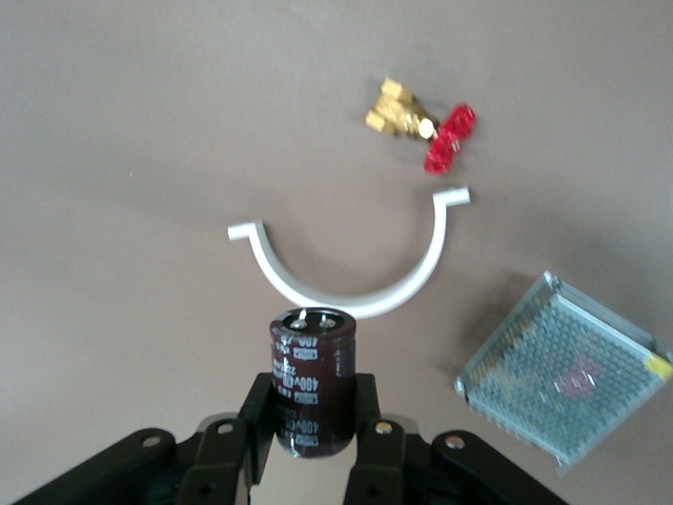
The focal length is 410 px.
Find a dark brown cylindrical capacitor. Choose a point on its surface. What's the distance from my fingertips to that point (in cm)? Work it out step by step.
Where the fingertips would meet: at (314, 411), depth ~ 16.4 cm
Dark brown cylindrical capacitor: at (313, 378), depth ~ 13.4 cm
Forward = object depth - fingertip depth = 13.4 - 16.4 = -3.0 cm
Right of the fingertips ~ 0.2 cm
Down from the fingertips ~ -2.2 cm
Straight-line distance = sqrt(forward**2 + right**2 + down**2) = sqrt((-3.0)**2 + 0.2**2 + (-2.2)**2) = 3.7 cm
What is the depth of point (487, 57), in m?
0.290
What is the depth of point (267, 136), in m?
0.339
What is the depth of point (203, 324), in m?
0.406
